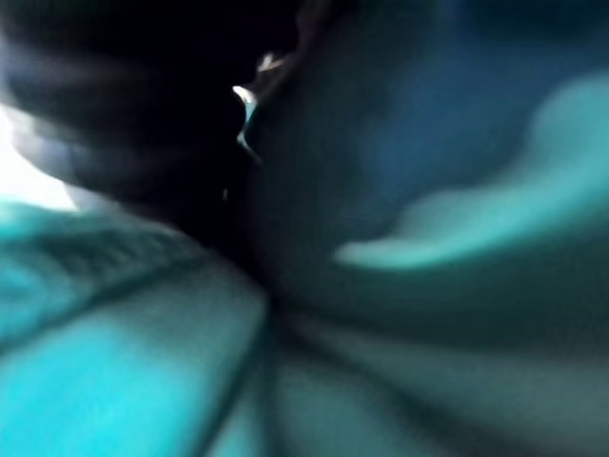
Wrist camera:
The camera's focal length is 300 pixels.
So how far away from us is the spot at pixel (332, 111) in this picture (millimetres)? The spot at pixel (332, 111) sits about 85 mm away.
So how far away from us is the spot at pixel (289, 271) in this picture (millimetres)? The spot at pixel (289, 271) sits about 80 mm away.
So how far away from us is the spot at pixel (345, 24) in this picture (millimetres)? The spot at pixel (345, 24) sits about 65 mm away.
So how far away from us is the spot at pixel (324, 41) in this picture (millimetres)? The spot at pixel (324, 41) sits about 68 mm away.
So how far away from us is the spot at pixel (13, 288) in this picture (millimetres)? The spot at pixel (13, 288) sits about 72 mm away.
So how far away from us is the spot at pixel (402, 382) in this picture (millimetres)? The spot at pixel (402, 382) sits about 42 mm away.
